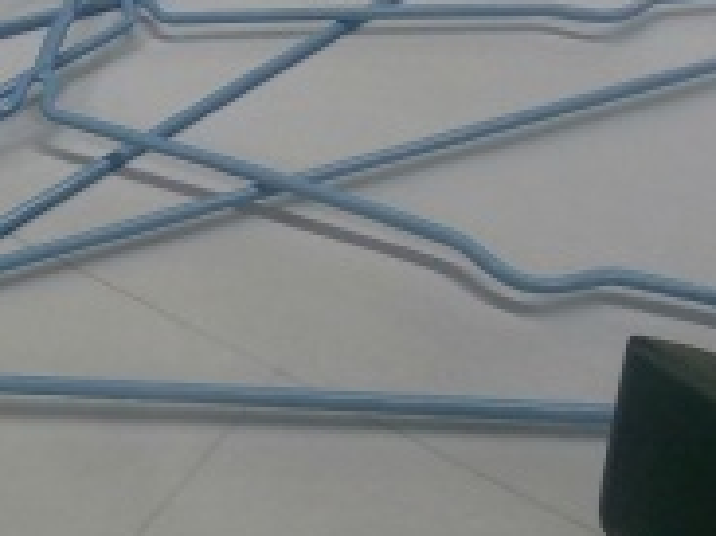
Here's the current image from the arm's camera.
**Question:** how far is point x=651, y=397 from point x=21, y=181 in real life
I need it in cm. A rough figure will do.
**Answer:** Looks like 20 centimeters.

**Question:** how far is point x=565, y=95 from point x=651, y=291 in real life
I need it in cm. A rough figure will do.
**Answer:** Looks like 8 centimeters.

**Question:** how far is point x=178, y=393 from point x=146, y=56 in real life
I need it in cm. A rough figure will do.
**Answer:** Looks like 15 centimeters.

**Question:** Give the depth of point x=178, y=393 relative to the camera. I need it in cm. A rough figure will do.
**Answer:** I'd say 19 centimeters.

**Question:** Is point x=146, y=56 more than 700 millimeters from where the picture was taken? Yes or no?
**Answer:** no

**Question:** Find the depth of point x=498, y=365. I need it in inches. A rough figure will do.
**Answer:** I'd estimate 8 inches.

